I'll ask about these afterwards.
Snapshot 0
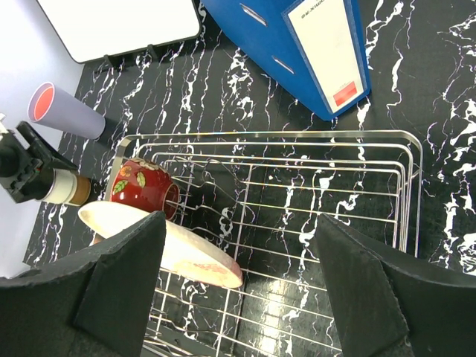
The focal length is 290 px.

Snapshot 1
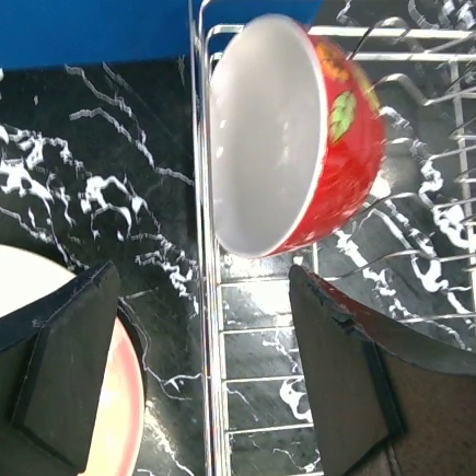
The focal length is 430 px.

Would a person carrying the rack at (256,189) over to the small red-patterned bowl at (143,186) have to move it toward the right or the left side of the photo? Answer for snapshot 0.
Left.
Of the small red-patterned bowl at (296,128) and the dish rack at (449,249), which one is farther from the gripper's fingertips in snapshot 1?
The dish rack.
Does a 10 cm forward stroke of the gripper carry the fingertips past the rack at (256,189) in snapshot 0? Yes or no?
No.
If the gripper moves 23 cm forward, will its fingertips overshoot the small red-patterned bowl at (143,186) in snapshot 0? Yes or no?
Yes.
